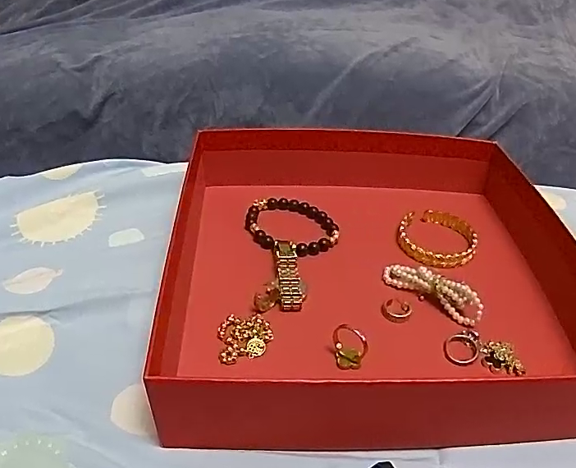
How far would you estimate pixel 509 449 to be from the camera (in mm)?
215

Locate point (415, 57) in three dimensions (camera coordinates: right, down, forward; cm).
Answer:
(22.8, -30.8, 83.0)

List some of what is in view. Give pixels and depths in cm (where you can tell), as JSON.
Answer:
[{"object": "blue-covered sofa", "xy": [262, 18], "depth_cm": 93.7}, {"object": "pearl strand", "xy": [432, 289]}, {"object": "dark bead bracelet", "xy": [292, 225]}, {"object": "gold watch band", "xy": [288, 286]}, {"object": "gold cuff", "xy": [436, 250], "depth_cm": 34.0}, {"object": "red open box", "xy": [393, 412], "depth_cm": 19.5}]

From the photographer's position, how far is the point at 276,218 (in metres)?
0.363

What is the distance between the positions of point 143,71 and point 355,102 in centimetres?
34.7

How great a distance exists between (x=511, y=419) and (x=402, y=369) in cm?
6.7

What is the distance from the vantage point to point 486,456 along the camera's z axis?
0.693 ft

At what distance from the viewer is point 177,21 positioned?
952 mm

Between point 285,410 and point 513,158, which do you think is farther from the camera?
point 513,158

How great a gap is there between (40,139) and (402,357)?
2.524 ft

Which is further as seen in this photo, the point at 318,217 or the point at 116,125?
the point at 116,125

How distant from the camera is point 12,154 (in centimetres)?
81.1

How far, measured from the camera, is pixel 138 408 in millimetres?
222

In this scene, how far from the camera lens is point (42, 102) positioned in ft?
2.584

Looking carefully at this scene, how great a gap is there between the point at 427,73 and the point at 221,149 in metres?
0.568

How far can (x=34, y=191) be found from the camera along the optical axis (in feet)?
1.256

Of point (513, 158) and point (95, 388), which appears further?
point (513, 158)

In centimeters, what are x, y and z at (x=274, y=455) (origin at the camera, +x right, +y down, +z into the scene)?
(-0.4, 9.4, 20.4)
